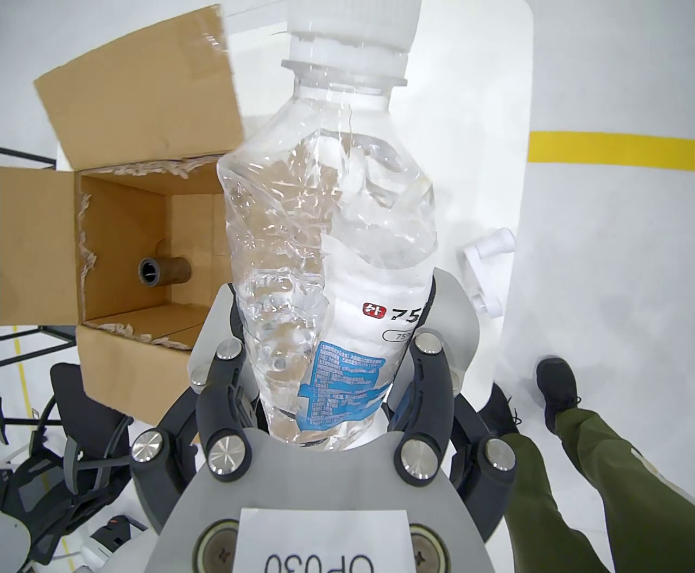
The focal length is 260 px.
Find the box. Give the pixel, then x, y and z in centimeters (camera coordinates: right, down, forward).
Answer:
(125,103), at (-22.7, -19.3, 26.6)

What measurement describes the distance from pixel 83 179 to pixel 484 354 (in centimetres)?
61.7

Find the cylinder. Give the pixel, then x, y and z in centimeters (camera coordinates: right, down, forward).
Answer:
(164, 269), at (-28.6, -1.7, 43.3)

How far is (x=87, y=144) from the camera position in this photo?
31.3 cm

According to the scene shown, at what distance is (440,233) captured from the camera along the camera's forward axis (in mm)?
364

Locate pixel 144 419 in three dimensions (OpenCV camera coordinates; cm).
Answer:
(-25.9, 18.9, 34.6)

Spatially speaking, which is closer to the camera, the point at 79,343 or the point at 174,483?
the point at 174,483

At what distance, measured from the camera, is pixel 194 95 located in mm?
240

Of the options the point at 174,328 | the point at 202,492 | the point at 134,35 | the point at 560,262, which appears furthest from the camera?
the point at 560,262

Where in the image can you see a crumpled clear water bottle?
[331, 217]

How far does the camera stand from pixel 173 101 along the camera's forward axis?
0.819 feet

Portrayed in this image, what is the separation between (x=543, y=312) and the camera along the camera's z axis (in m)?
0.850

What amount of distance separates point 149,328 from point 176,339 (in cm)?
5.9

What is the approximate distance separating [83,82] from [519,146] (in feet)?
1.742

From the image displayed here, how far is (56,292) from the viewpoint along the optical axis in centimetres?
35.1

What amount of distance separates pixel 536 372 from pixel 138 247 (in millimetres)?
1189

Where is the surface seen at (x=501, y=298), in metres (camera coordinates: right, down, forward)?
(0.227, 0.025, 0.345)

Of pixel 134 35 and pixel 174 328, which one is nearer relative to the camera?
pixel 134 35

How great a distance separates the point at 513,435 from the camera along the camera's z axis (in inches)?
31.09

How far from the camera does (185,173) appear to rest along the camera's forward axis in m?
0.309
